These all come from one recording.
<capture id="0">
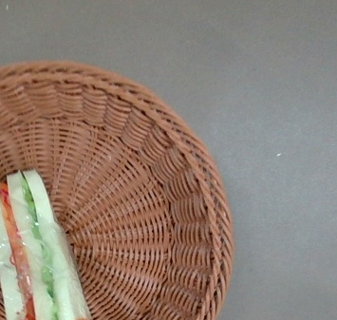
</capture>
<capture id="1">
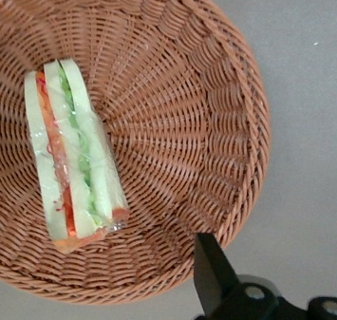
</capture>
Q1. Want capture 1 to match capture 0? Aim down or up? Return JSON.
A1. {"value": "up"}

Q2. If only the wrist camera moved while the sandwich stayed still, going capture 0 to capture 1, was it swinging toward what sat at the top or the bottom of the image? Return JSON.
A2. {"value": "the bottom"}

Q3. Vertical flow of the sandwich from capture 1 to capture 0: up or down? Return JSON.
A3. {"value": "down"}

